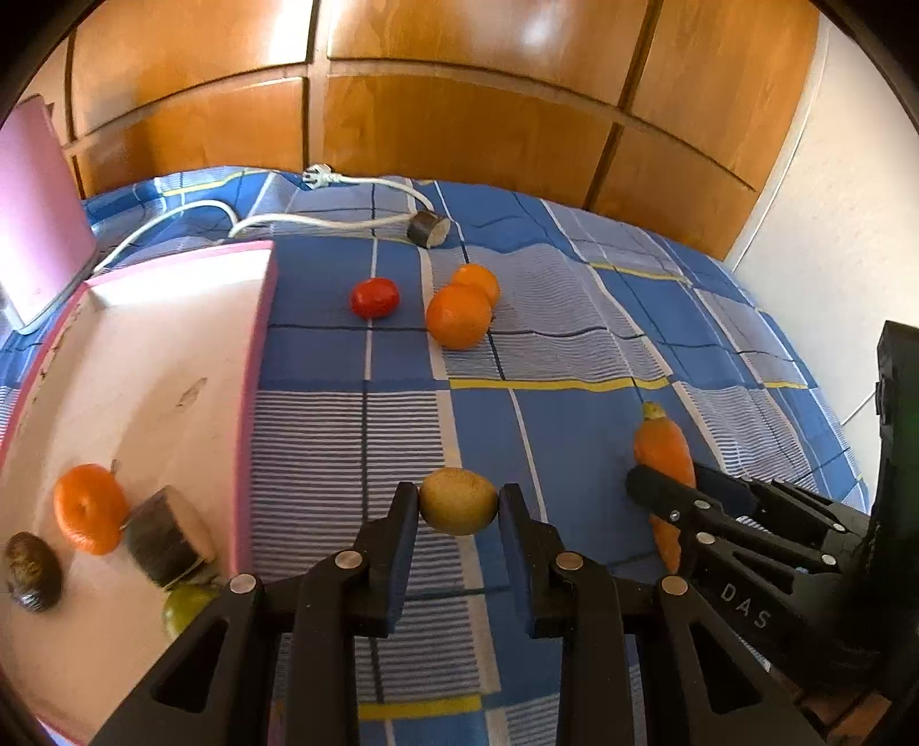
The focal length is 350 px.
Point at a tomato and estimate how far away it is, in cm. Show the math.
Pixel: (374, 299)
Edge pixels: (350, 304), (398, 292)
Apparent size = √((398 - 350)² + (304 - 292)²) = 49 px
Actual size ≈ 3.1 cm
Distance = focal length · actual size / apparent size = 350 · 3.1 / 49 = 22.1 cm
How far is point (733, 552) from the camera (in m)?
0.078
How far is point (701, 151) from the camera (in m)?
0.347
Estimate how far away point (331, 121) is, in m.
0.293
